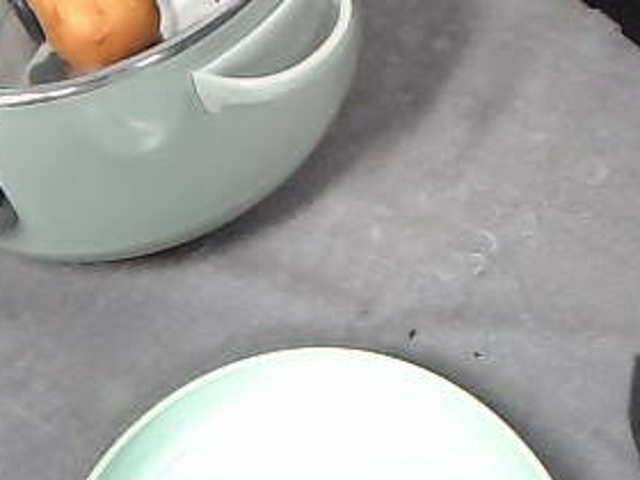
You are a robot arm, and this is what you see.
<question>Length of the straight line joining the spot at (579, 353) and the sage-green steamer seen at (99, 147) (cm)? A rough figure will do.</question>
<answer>~21 centimetres</answer>
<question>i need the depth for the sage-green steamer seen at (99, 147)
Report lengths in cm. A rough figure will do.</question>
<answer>~40 centimetres</answer>
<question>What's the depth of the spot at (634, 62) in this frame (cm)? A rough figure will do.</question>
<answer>~51 centimetres</answer>
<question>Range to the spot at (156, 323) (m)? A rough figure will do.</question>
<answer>~0.47 metres</answer>
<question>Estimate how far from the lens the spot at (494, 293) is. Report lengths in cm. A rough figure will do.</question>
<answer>~46 centimetres</answer>
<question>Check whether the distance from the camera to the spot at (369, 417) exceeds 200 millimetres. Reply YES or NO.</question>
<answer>YES</answer>
